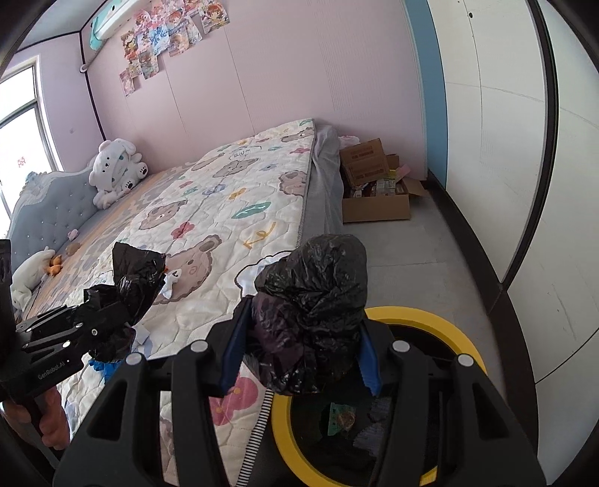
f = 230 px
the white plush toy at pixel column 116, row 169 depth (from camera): 1552 mm
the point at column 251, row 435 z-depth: 183 mm
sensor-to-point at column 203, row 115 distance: 1489 mm
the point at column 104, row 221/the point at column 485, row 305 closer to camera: The point at column 485, row 305
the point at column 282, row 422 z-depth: 209 mm
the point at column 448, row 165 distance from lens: 1033 mm
